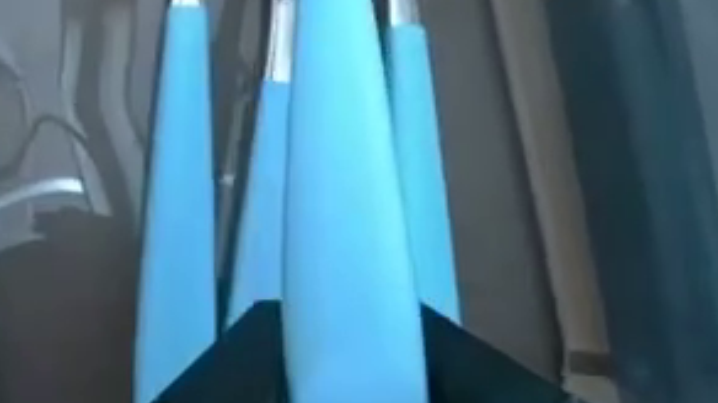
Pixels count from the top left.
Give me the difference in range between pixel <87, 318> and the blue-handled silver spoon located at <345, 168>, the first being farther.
about 5.8cm

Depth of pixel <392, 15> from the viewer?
about 16.4cm

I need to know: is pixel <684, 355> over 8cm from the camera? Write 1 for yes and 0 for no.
1

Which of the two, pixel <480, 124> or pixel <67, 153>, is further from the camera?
pixel <480, 124>

